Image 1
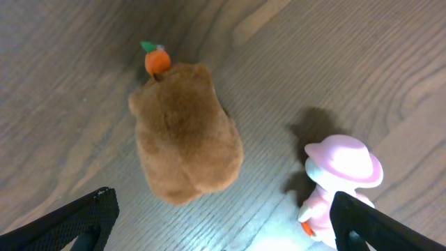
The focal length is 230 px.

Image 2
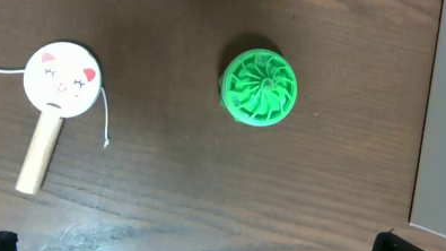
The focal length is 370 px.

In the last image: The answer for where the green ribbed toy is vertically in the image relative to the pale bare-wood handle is up.
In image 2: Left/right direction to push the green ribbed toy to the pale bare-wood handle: left.
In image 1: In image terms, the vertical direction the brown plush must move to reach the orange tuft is up.
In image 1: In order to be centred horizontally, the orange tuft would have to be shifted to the right.
